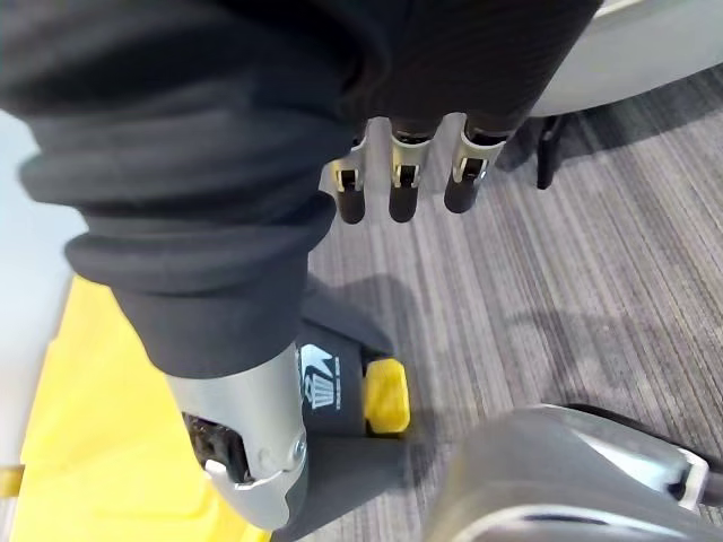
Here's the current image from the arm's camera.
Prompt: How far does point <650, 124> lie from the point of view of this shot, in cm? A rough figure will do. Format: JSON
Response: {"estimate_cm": 56}

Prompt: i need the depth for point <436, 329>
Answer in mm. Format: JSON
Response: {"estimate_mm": 618}

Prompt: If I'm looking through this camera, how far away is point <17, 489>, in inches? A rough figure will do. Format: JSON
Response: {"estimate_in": 13}

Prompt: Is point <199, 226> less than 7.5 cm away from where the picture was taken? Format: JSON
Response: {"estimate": true}

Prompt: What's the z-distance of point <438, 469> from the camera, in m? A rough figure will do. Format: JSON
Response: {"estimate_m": 0.53}

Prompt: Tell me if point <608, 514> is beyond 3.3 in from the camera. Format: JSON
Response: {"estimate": true}

